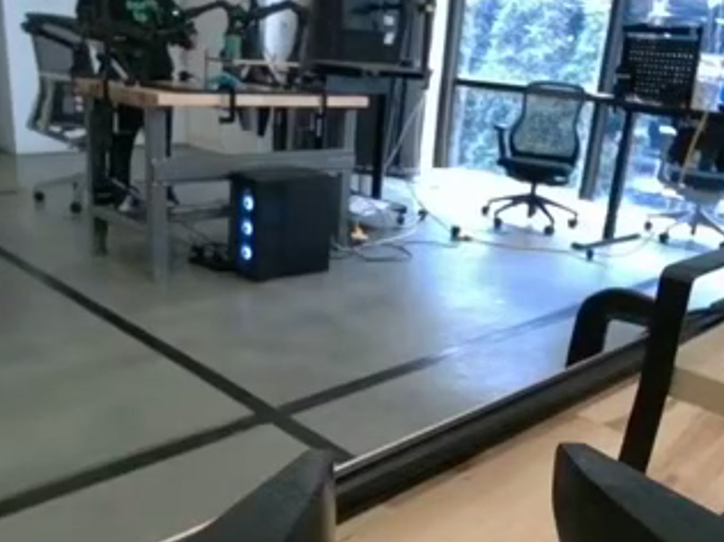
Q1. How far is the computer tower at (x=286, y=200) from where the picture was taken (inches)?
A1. 132.3

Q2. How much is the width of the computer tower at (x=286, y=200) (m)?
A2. 0.501

